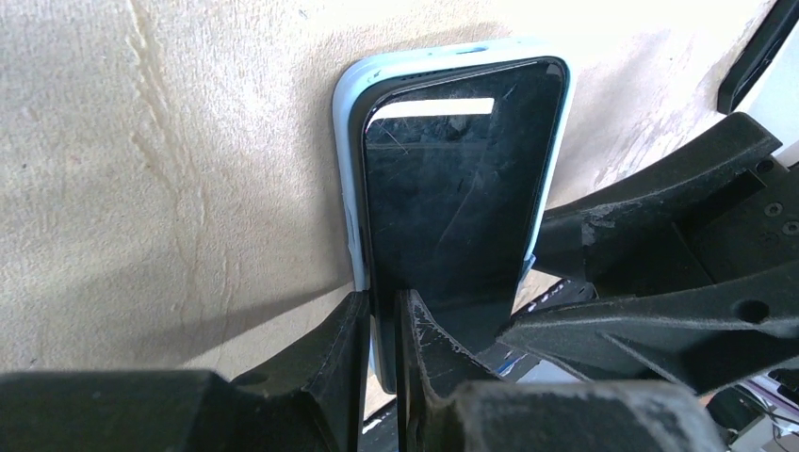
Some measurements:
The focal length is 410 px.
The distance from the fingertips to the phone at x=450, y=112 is 70 millimeters.
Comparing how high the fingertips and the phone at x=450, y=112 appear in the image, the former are lower.
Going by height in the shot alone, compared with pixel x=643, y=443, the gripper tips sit higher.
